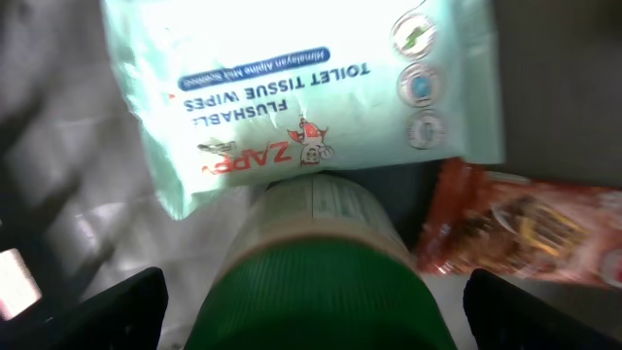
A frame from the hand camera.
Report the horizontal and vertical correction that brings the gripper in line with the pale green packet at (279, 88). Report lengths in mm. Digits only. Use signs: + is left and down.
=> [10, -52]
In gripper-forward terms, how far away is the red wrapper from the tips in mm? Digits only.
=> 34
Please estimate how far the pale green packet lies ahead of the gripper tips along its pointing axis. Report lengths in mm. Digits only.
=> 34
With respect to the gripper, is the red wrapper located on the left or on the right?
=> right
